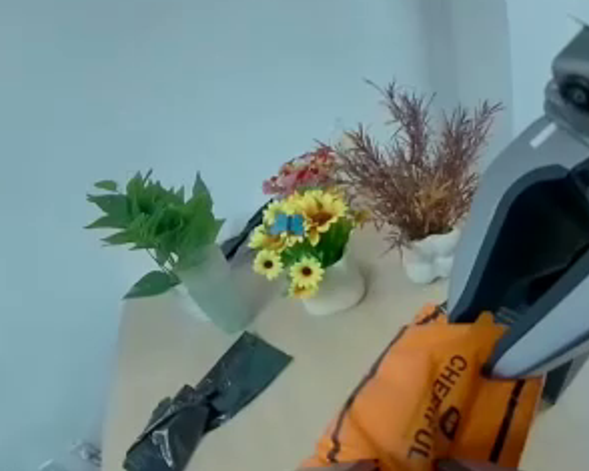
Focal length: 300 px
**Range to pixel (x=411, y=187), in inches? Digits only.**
14.8

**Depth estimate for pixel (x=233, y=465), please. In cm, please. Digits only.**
28.5

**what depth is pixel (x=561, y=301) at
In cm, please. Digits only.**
7.5

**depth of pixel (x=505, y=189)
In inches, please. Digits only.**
4.6

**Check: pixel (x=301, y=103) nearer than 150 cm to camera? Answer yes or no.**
yes

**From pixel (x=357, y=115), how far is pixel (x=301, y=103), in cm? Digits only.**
18.3

